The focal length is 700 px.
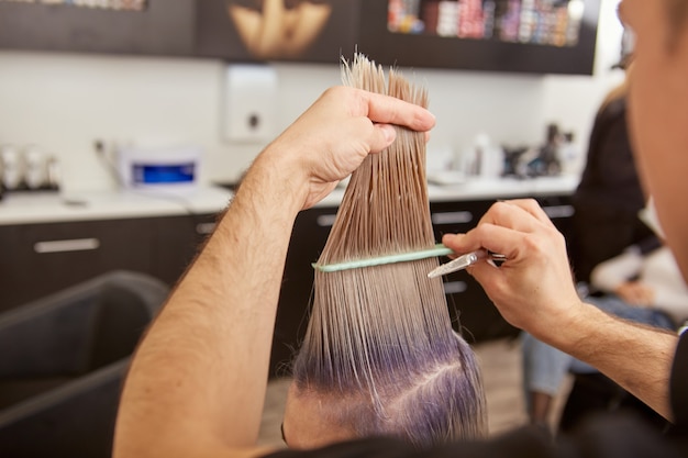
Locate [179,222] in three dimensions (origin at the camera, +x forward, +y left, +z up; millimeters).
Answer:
(2742, 639, 26)

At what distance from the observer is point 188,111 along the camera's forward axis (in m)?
3.21

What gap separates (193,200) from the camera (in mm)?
2840

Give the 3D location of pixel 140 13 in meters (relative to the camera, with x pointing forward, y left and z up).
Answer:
(2.70, 0.78, 0.83)

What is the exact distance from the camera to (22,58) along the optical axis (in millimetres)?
2832

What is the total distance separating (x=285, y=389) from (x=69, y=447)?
787 millimetres

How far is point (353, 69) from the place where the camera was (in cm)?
92

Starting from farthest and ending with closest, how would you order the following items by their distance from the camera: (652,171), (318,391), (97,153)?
(97,153)
(318,391)
(652,171)

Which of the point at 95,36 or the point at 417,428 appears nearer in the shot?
the point at 417,428

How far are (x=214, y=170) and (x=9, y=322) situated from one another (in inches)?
60.7

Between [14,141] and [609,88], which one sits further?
[609,88]

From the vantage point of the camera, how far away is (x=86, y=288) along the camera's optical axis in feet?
6.43

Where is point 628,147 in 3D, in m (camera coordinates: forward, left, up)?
(2.86, -1.15, 0.33)

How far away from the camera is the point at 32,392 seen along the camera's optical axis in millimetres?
1932

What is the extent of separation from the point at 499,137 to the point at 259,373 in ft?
11.6

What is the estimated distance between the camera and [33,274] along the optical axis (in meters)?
2.53

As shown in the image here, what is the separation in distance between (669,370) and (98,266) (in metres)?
2.19

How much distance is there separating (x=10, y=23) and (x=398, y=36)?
64.4 inches

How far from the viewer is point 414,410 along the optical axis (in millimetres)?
936

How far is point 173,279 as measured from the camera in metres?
2.80

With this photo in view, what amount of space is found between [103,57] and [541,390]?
2.22m

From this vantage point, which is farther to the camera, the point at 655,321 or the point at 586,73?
the point at 586,73

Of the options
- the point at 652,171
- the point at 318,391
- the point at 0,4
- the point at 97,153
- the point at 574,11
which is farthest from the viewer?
the point at 574,11
